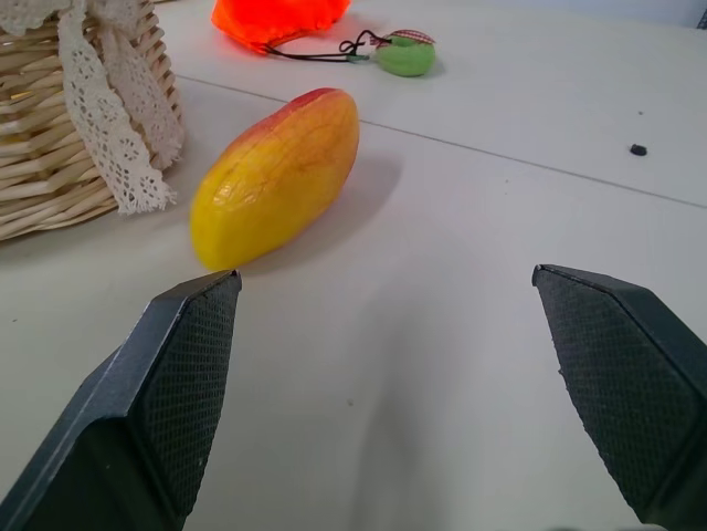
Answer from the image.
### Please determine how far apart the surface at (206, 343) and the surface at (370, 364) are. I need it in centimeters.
about 9 cm

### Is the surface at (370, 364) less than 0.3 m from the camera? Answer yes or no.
yes

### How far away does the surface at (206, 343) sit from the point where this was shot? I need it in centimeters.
about 8 cm

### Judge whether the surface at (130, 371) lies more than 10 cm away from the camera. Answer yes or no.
no

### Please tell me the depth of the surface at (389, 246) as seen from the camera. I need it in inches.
about 8 in

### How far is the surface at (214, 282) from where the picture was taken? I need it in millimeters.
about 87 mm

